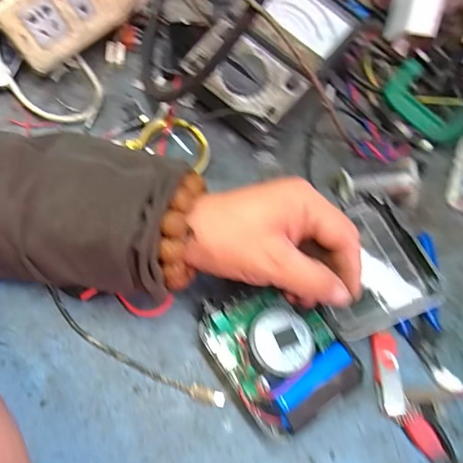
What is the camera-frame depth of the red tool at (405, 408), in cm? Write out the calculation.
Edge pixels: (375, 333), (434, 462)
Actual size across the view: about 11.5 cm
Size in pixels = sqrt((434 - 375)^2 + (462 - 333)^2) = 142 px
Focal length: about 400 px
Depth = focal length * actual size / size in pixels = 400 * 11.5 / 142 = 32.4 cm
